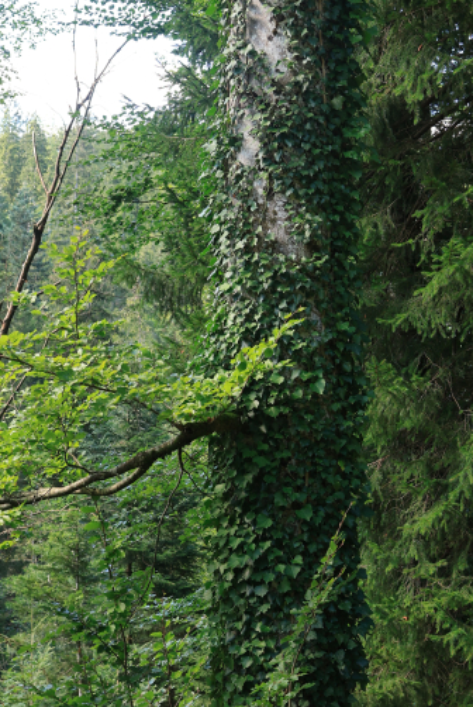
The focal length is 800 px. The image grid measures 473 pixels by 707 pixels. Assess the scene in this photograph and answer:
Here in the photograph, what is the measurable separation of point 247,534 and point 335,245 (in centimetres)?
172

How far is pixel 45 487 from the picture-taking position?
4.40 metres

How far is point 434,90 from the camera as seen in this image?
6.24m

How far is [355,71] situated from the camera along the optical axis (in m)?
4.77

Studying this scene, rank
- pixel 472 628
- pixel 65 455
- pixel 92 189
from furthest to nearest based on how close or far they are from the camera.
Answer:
pixel 92 189, pixel 472 628, pixel 65 455

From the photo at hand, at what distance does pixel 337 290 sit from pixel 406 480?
233 cm

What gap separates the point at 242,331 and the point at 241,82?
151cm

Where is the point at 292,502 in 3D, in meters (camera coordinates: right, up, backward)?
(0.30, -0.80, -4.30)

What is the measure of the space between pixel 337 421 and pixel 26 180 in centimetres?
3355

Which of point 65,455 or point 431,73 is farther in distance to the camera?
point 431,73

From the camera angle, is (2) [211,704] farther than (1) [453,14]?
No

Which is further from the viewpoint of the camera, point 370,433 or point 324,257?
point 370,433

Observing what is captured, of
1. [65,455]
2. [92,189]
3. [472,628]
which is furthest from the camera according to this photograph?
[92,189]

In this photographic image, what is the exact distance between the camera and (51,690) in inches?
130

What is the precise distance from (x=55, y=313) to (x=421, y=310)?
10.5ft

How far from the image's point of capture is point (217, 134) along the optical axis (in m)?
4.90

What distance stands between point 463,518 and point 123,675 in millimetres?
3446

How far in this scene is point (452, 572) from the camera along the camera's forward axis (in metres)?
6.06

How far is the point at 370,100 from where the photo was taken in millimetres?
6606

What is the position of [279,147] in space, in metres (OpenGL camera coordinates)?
(0.25, 1.20, -4.61)

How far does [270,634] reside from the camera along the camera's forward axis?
4.20 meters

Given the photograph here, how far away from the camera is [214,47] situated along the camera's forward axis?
10494 millimetres

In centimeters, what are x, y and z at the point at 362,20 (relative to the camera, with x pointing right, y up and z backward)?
(82, 217, -517)
